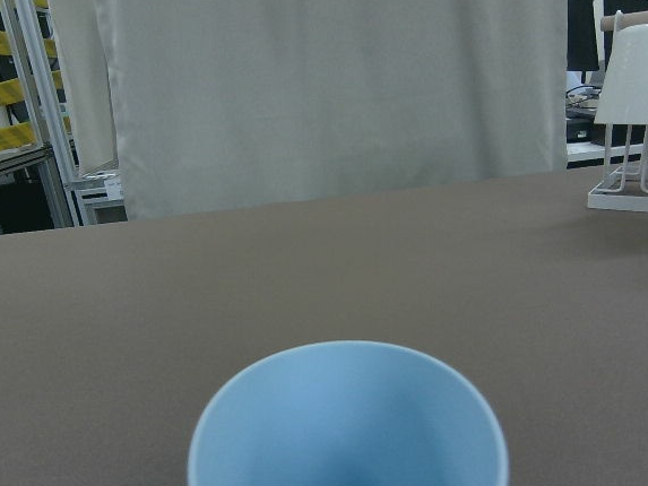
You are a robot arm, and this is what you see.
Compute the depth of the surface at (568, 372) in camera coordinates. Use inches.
10.6 inches.

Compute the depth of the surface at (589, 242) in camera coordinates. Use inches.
17.2 inches.

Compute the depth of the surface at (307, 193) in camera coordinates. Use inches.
49.6 inches.

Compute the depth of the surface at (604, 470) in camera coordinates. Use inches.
8.1 inches.

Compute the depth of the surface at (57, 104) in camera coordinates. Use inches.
47.0 inches.

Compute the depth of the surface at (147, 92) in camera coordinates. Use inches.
46.3 inches.

